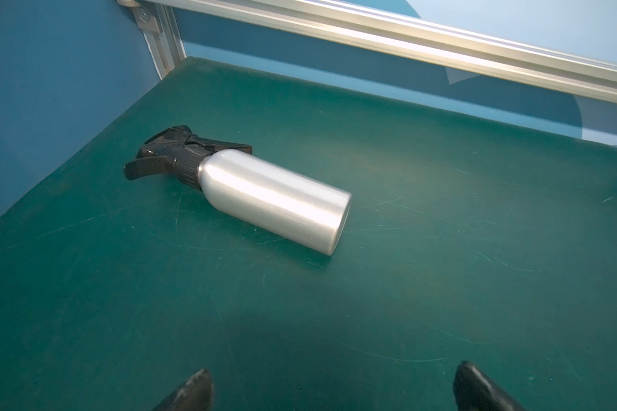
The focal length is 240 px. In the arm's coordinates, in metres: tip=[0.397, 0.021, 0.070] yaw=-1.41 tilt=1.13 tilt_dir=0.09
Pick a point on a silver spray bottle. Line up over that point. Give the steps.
Silver spray bottle: pixel (271, 201)
Where the gripper would land: (316, 396)
Gap right in the picture: about -0.036 m
Gap up in the picture: about 0.098 m
Picture right, in the arm's axes = (cos(yaw), sin(yaw)) = (cos(-1.41), sin(-1.41)) = (0.160, -0.987)
Picture up, in the arm's axes = (-sin(yaw), cos(yaw)) = (0.987, 0.160)
Move = gap right * picture right + gap up * picture up = -0.036 * (0.160, -0.987) + 0.098 * (0.987, 0.160) = (0.091, 0.051) m
New position = tip + move = (0.397, 0.021) + (0.091, 0.051) = (0.488, 0.072) m
Distance to move = sqrt(0.091^2 + 0.051^2) = 0.104 m
Lined up before moving (within 0.02 m)? 0.104 >= 0.02, so no
